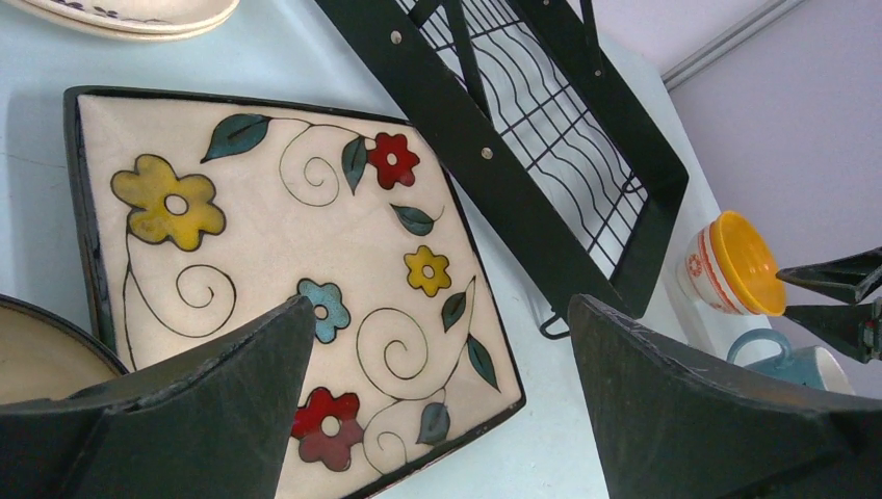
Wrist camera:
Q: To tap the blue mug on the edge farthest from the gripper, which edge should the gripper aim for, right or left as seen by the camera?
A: right
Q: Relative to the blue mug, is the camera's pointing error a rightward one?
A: no
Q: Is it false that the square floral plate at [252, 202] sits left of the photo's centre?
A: no
